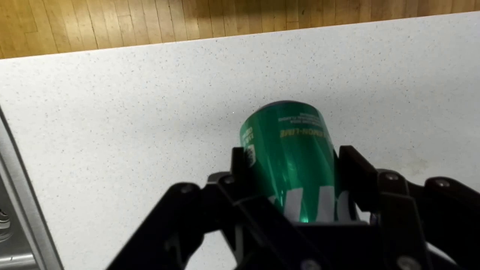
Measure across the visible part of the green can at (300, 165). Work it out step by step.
True span ~ 4.5 cm
Edge pixels: (257, 180), (334, 154)
Span in the image = sqrt((334 - 257)**2 + (180 - 154)**2) = 81 px
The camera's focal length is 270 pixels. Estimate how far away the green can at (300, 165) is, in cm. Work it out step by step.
Distance from the camera = focal length * true span / span in the image = 270 * 4.5 / 81 = 15.0 cm
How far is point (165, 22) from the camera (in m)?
1.217
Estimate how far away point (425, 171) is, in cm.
58.2
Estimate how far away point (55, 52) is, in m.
1.217
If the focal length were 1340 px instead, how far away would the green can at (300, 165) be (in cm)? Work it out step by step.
Distance from the camera = focal length * true span / span in the image = 1340 * 4.5 / 81 = 74.4 cm
